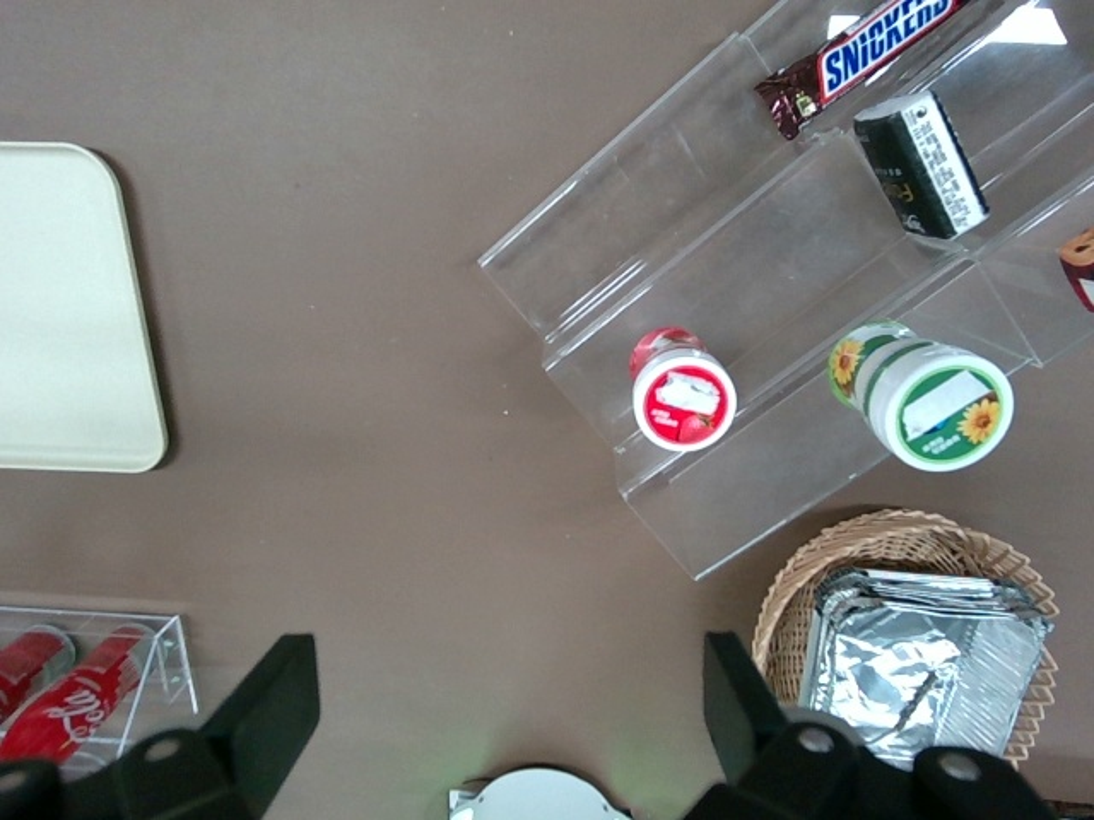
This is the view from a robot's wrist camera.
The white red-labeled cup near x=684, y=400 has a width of 5.3 cm.
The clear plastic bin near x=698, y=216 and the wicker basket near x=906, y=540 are 30.2 cm apart.
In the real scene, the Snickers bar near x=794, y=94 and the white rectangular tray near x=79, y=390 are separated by 60.3 cm, point to point.
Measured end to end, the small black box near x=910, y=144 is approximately 7.9 cm.
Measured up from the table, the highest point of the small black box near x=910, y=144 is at 14.3 cm.
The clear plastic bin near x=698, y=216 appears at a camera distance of 48.4 cm.
